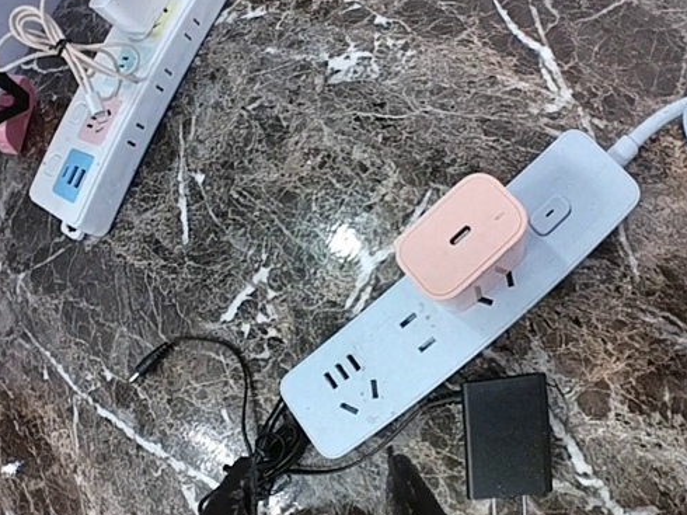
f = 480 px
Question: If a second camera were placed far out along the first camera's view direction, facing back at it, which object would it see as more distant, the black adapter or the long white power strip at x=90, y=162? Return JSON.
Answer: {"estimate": "the black adapter"}

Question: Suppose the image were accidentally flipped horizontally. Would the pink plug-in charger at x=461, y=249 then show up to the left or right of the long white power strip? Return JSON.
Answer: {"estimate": "left"}

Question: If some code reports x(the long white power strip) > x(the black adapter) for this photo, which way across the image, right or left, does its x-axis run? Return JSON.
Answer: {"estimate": "left"}

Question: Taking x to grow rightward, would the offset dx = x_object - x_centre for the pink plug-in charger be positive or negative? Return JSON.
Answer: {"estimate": "positive"}

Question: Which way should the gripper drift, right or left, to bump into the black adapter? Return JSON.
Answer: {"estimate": "right"}

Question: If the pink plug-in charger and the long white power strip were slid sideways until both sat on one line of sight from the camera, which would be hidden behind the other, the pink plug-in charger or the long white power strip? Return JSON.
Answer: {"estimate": "the long white power strip"}

